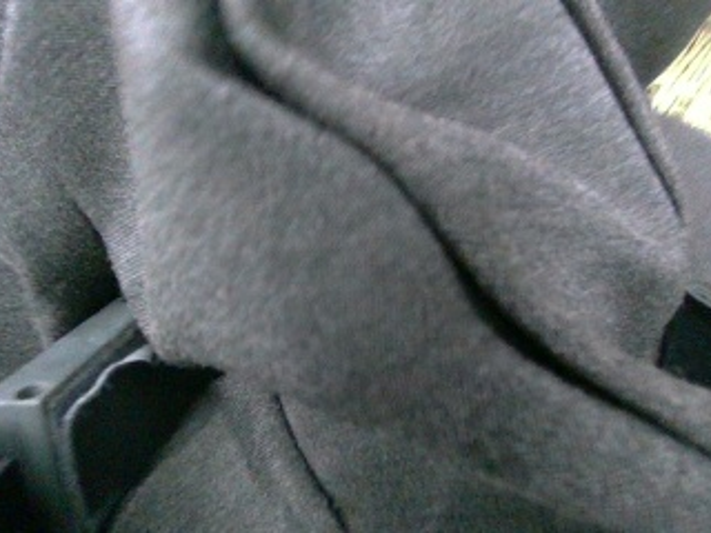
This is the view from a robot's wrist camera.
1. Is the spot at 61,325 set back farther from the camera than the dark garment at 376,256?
Yes
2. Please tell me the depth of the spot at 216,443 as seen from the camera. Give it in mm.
In camera coordinates, the spot at 216,443 has a depth of 75 mm.
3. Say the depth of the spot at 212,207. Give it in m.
The spot at 212,207 is at a depth of 0.063 m.
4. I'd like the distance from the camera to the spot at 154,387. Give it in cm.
In this image, the depth of the spot at 154,387 is roughly 7.6 cm.
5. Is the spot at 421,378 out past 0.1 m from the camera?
No
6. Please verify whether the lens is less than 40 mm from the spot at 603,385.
No
